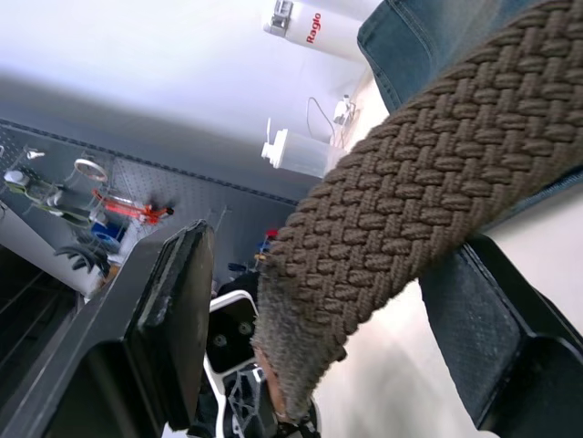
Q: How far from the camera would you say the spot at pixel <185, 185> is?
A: 107.0 cm
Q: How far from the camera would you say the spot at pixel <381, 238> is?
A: 7.2 cm
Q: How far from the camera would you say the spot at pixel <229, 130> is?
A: 93.8 cm
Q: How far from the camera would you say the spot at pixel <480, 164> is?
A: 6.8 cm
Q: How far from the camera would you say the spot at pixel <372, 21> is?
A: 44.8 cm
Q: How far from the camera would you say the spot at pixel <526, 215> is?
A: 21.2 cm
